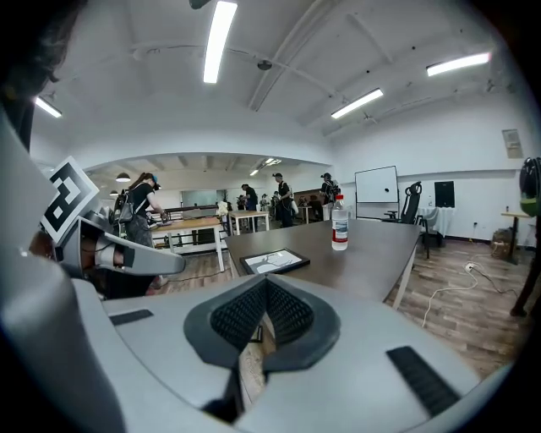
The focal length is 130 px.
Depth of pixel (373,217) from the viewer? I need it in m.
2.995 m.
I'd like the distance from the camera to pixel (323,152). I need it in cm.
378.9 cm.
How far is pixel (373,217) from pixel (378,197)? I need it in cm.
58.9 cm.
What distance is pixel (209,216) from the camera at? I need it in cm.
250.0 cm.
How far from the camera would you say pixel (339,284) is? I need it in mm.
273 mm.
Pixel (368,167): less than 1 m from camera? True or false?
False.
